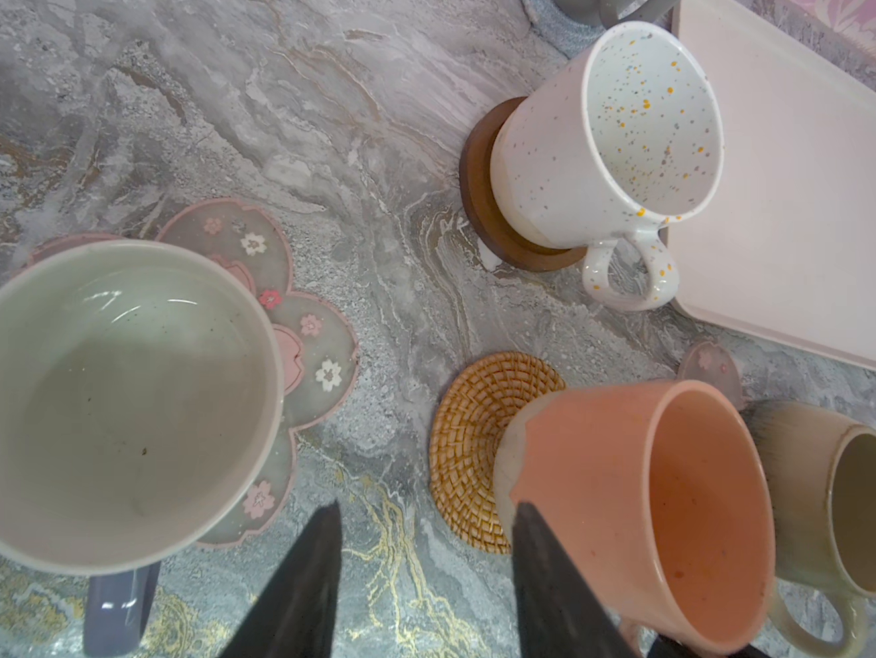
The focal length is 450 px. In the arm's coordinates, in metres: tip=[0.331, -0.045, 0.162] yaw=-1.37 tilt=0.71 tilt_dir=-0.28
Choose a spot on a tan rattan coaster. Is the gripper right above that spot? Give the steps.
Tan rattan coaster: at (479, 433)
Where the gripper would land: (312, 421)
Offset right in the image ≈ 0.094 m
Offset up in the image ≈ -0.011 m
Image right, in the arm's axes = (cos(yaw), sin(yaw)) = (cos(-1.37), sin(-1.37)) = (0.199, -0.980)
Image up, in the arm's axes = (-sin(yaw), cos(yaw)) = (0.980, 0.199)
Move = offset right × image right + offset up × image up = 0.094 × (0.199, -0.980) + (-0.011) × (0.980, 0.199) = (0.008, -0.094) m
Target = tip + move = (0.331, -0.045) + (0.008, -0.094) = (0.339, -0.139) m
Distance to move = √(0.008² + (-0.094)²) = 0.094 m
Lined up (within 0.02 m)? 0.094 ≥ 0.02, so no
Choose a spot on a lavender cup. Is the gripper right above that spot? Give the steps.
Lavender cup: at (106, 405)
Where the gripper would land: (312, 421)
Offset right in the image ≈ -0.091 m
Offset up in the image ≈ 0.011 m
Image right, in the arm's axes = (cos(yaw), sin(yaw)) = (cos(-1.37), sin(-1.37)) = (0.199, -0.980)
Image up, in the arm's axes = (-sin(yaw), cos(yaw)) = (0.980, 0.199)
Move = offset right × image right + offset up × image up = -0.091 × (0.199, -0.980) + 0.011 × (0.980, 0.199) = (-0.007, 0.091) m
Target = tip + move = (0.331, -0.045) + (-0.007, 0.091) = (0.324, 0.046) m
Distance to move = √((-0.007)² + 0.091²) = 0.091 m
Lined up (within 0.02 m)? 0.091 ≥ 0.02, so no
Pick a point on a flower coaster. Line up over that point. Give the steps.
Flower coaster: at (306, 349)
Where the gripper would land: (312, 421)
Offset right in the image ≈ -0.005 m
Offset up in the image ≈ 0.034 m
Image right, in the arm's axes = (cos(yaw), sin(yaw)) = (cos(-1.37), sin(-1.37)) = (0.199, -0.980)
Image up, in the arm's axes = (-sin(yaw), cos(yaw)) = (0.980, 0.199)
Move = offset right × image right + offset up × image up = -0.005 × (0.199, -0.980) + 0.034 × (0.980, 0.199) = (0.032, 0.012) m
Target = tip + move = (0.331, -0.045) + (0.032, 0.012) = (0.363, -0.033) m
Distance to move = √(0.032² + 0.012²) = 0.034 m
Already lined up (within 0.02 m)? 0.034 ≥ 0.02, so no
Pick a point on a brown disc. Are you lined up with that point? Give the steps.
Brown disc: at (484, 205)
Where the gripper would land: (312, 421)
Offset right in the image ≈ 0.097 m
Offset up in the image ≈ 0.115 m
Image right, in the arm's axes = (cos(yaw), sin(yaw)) = (cos(-1.37), sin(-1.37)) = (0.199, -0.980)
Image up, in the arm's axes = (-sin(yaw), cos(yaw)) = (0.980, 0.199)
Move = offset right × image right + offset up × image up = 0.097 × (0.199, -0.980) + 0.115 × (0.980, 0.199) = (0.132, -0.072) m
Target = tip + move = (0.331, -0.045) + (0.132, -0.072) = (0.463, -0.117) m
Distance to move = √(0.132² + (-0.072)²) = 0.150 m
Lined up (within 0.02 m)? 0.150 ≥ 0.02, so no
